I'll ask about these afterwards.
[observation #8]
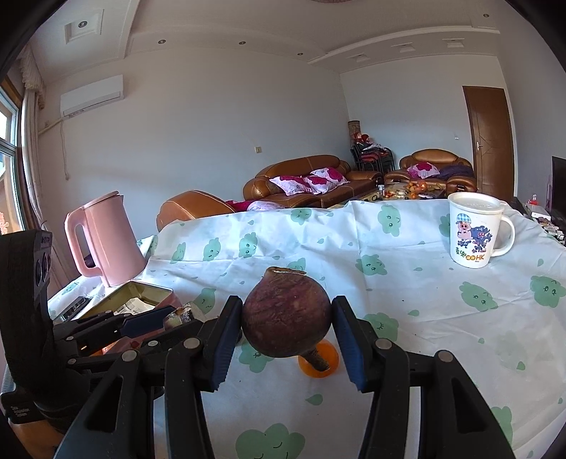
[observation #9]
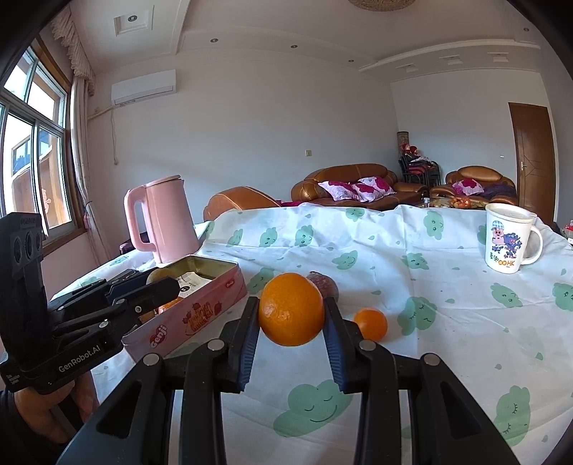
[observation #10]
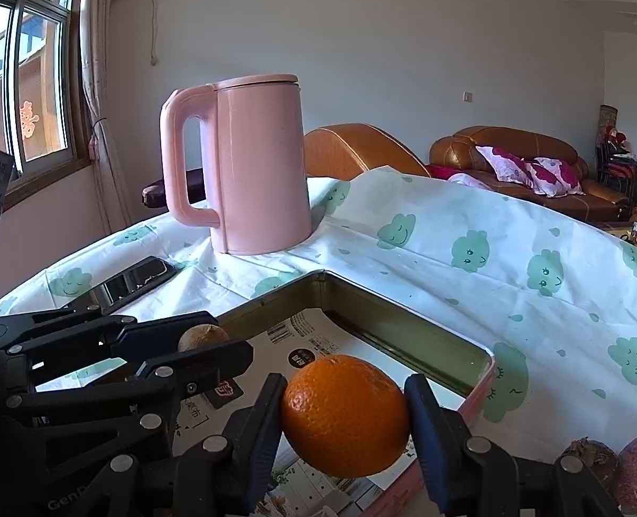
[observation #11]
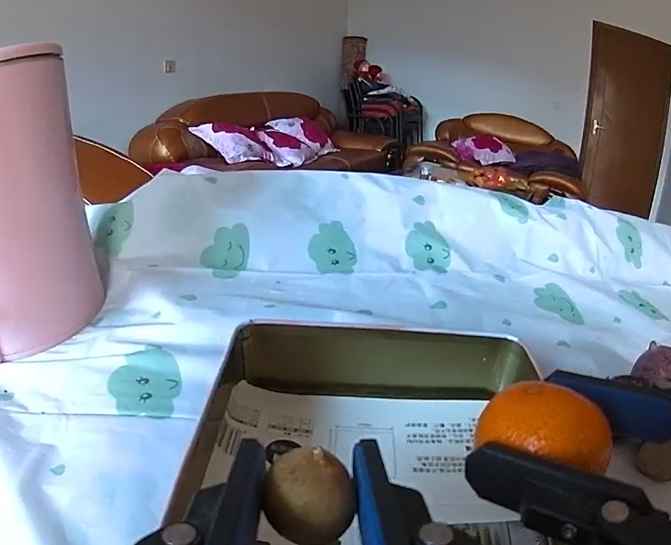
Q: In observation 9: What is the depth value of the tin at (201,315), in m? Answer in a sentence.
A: The camera is separated from the tin at (201,315) by 0.25 m.
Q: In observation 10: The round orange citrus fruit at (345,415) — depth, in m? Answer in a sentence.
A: Along the camera's viewing axis, the round orange citrus fruit at (345,415) is 0.09 m out.
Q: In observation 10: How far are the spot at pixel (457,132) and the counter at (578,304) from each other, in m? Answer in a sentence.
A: The counter at (578,304) lies at a distance from the spot at pixel (457,132) of about 2.74 m.
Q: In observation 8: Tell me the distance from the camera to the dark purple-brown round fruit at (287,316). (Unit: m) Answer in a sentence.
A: As far as I can tell, the dark purple-brown round fruit at (287,316) is 0.10 m from the camera.
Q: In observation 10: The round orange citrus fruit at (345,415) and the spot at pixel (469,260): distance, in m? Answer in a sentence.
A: The Euclidean distance from the round orange citrus fruit at (345,415) to the spot at pixel (469,260) measures 0.31 m.
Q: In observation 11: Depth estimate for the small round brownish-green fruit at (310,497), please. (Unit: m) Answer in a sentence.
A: The small round brownish-green fruit at (310,497) appears at a camera distance of 0.09 m.
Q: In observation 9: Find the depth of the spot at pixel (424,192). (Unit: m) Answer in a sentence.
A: Measured from the camera, the spot at pixel (424,192) is 3.01 m away.
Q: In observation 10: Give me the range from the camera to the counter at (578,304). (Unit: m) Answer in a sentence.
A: The counter at (578,304) has a depth from the camera of 0.25 m.
